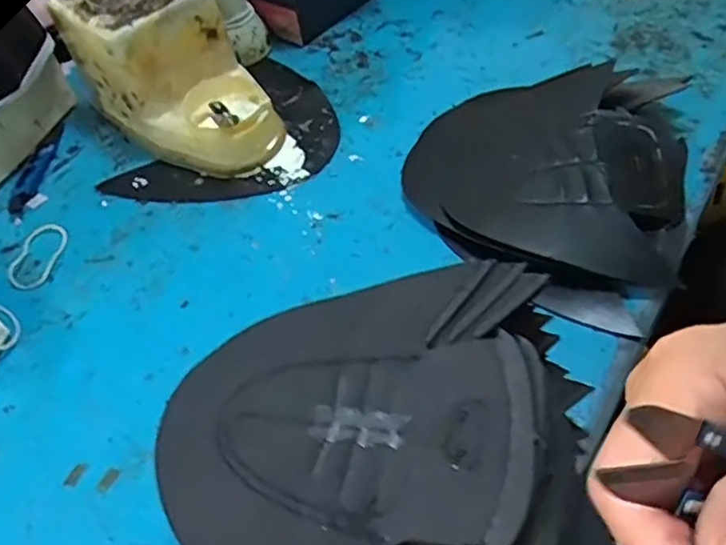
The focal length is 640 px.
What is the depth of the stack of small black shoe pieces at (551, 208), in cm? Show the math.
Edge pixels: (402, 195), (685, 195)
True span ~ 21.0 cm
Span in pixels = 685 - 402 = 283 px
Distance from the camera = focal length * true span / span in pixels = 640 * 21.0 / 283 = 47.5 cm
